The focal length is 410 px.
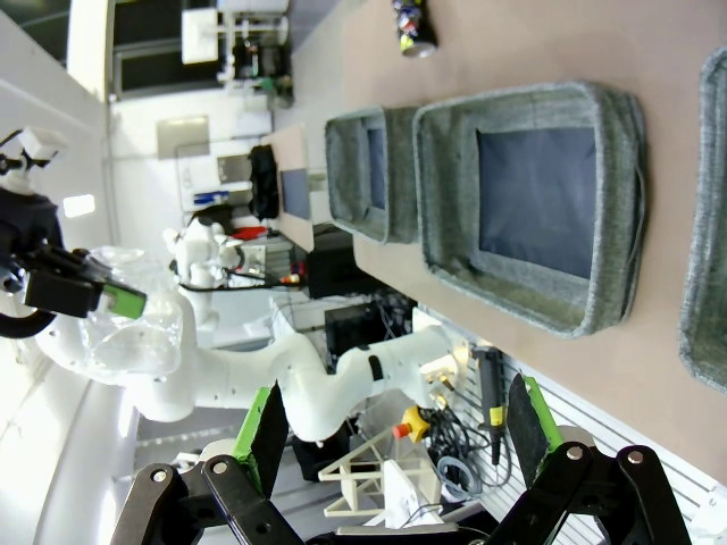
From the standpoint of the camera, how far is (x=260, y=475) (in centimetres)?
10.9

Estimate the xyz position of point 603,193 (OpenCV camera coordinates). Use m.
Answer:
(0.185, -0.067, 0.278)

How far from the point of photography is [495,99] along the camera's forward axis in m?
0.394

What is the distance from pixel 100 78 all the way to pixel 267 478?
20.616ft

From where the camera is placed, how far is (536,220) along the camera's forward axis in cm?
44.6

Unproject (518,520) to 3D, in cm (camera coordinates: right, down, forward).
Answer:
(3.3, 5.0, 7.3)

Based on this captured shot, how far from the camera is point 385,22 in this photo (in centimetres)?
67.6

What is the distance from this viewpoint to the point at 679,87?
24.5 centimetres

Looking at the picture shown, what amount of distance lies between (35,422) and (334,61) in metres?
3.900

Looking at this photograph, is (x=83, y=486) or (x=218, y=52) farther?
(x=218, y=52)

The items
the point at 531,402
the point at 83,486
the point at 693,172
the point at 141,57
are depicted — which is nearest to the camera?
the point at 531,402

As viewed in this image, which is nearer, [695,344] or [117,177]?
[695,344]

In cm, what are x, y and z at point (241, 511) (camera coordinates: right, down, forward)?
(-2.8, 5.3, 8.2)

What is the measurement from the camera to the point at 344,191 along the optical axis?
34.25 inches

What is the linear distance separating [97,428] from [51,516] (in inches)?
55.19

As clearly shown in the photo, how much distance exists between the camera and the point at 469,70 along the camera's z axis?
0.504 m

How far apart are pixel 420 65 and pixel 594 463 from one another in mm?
653

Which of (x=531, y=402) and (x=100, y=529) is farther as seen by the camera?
(x=100, y=529)

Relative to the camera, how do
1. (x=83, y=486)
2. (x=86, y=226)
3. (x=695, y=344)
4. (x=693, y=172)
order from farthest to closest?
(x=86, y=226) > (x=83, y=486) > (x=693, y=172) > (x=695, y=344)

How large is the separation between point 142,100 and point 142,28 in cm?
115.3

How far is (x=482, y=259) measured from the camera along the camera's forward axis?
54.7 centimetres

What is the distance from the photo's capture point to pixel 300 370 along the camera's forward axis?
0.814 m

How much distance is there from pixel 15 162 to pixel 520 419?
0.389 meters
